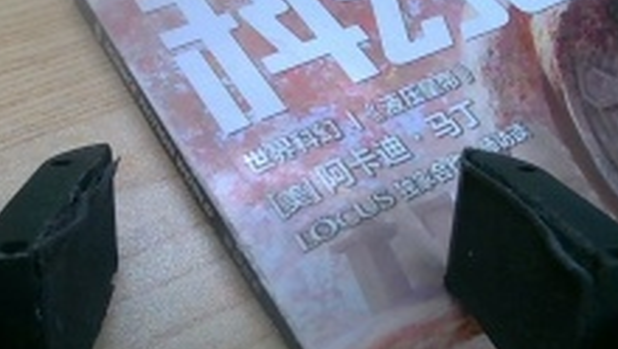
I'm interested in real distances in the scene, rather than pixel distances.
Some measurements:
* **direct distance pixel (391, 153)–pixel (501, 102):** 3.2 cm
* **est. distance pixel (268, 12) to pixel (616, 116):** 8.1 cm
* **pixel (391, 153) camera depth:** 12.4 cm
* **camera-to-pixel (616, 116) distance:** 14.5 cm
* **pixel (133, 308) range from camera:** 10.0 cm
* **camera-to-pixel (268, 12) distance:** 13.7 cm
